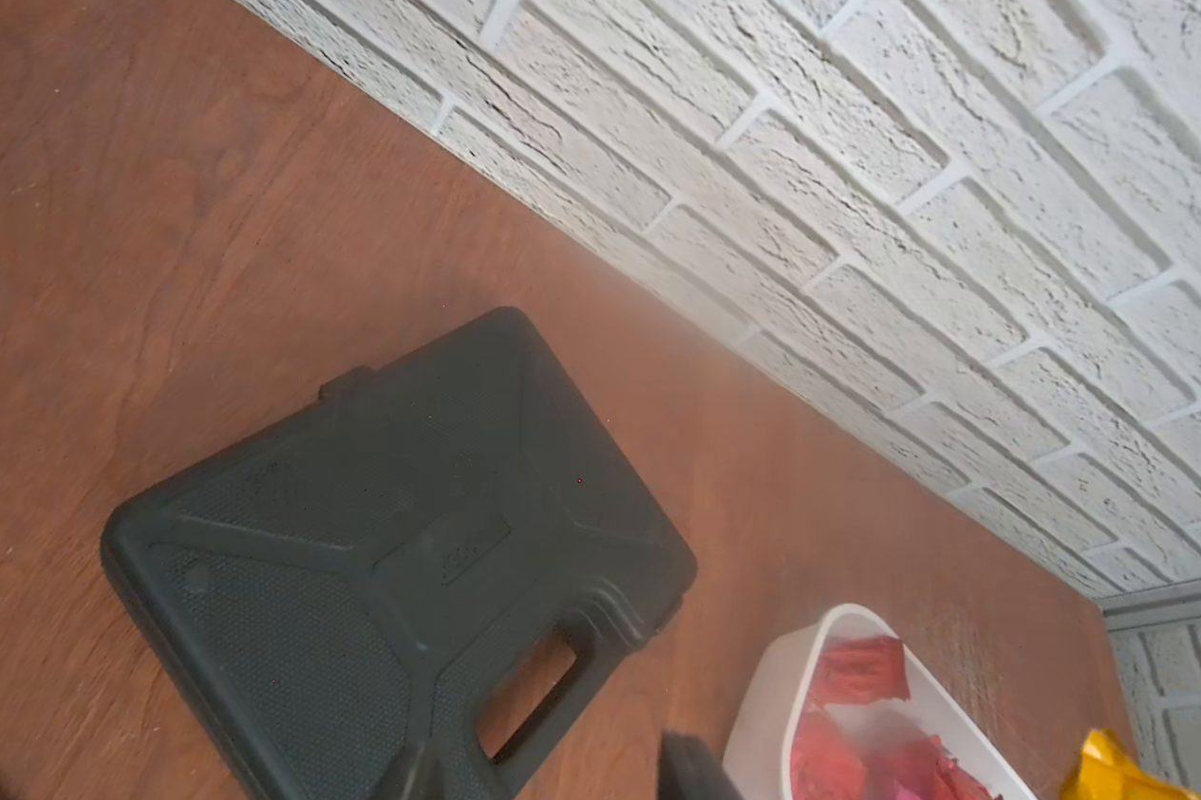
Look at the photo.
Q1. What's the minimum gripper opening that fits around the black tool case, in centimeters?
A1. approximately 22.7 cm

